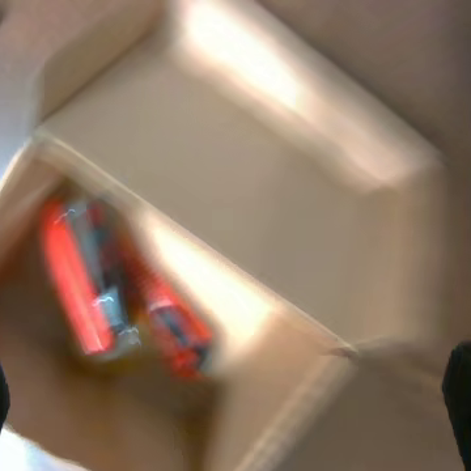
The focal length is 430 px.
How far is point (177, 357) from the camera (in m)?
0.31
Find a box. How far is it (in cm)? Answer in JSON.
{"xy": [268, 178], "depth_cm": 24.6}
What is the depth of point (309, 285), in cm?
21.9
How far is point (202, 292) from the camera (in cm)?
31.0
